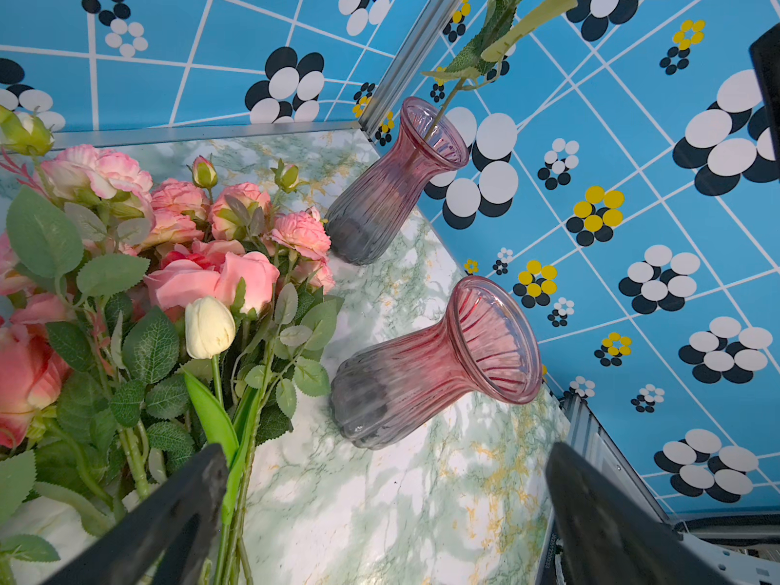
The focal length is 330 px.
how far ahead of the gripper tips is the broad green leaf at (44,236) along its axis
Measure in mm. About 139 mm.
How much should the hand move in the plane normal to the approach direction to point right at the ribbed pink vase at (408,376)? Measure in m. Go 0.025 m to the right and 0.116 m down.
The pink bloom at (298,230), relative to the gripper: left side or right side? left
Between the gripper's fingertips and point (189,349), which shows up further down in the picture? In the picture, the gripper's fingertips appear further down.
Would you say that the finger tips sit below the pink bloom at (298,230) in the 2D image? Yes.
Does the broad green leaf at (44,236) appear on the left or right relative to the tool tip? Left, I think.
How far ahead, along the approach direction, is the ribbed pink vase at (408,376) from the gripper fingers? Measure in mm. Roughly 157 mm ahead of the tips.
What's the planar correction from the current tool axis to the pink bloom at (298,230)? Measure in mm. Aligning the claw with the pink bloom at (298,230) in the tool frame takes 87 mm to the left and 28 mm down.
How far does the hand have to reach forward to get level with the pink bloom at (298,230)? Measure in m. Still 0.267 m.
